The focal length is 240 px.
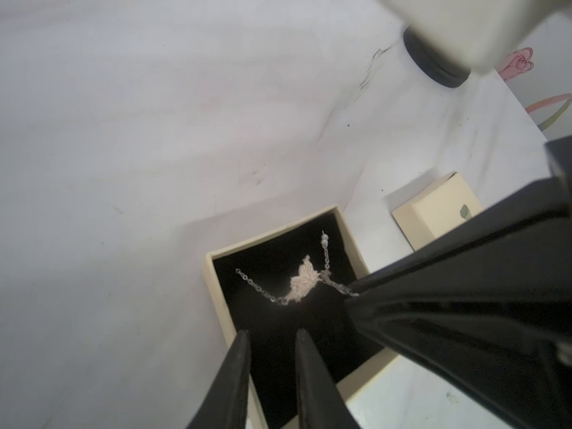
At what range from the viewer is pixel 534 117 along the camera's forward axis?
1.568 ft

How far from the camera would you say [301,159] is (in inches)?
7.90

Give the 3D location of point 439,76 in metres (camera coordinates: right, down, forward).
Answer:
(0.210, -0.178, 0.338)

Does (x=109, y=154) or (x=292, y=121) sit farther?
(x=292, y=121)

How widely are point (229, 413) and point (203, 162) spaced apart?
140 millimetres

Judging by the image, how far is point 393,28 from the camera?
1.161ft

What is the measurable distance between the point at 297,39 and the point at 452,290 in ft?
0.90

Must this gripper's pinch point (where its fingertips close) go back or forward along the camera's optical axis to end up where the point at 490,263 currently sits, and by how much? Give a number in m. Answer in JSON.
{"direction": "back", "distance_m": 0.028}

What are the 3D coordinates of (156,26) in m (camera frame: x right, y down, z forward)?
(-0.108, -0.146, 0.191)

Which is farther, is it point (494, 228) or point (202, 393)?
point (202, 393)

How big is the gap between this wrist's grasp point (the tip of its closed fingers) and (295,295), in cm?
3.0

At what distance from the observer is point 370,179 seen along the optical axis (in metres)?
0.22

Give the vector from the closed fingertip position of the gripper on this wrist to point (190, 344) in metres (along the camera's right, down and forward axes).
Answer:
(-0.046, 0.016, 0.031)

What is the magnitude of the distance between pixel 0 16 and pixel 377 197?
0.30 metres

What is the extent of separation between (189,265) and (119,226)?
0.04 m

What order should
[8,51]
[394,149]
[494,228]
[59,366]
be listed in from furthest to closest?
1. [394,149]
2. [8,51]
3. [59,366]
4. [494,228]

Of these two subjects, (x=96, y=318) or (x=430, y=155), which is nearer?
(x=96, y=318)

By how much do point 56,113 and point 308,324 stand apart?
0.616 feet

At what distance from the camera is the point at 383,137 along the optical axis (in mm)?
253

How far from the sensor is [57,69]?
0.15 m

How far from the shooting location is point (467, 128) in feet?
1.08

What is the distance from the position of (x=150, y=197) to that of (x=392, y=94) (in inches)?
11.14

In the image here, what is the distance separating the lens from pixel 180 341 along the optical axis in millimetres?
126

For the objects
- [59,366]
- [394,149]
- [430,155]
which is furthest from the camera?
[430,155]

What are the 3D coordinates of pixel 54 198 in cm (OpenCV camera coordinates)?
(-12.6, -0.8, 12.4)

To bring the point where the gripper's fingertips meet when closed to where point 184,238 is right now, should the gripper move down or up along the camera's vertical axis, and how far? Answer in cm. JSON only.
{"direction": "up", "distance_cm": 3.5}

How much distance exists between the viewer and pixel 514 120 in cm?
39.7
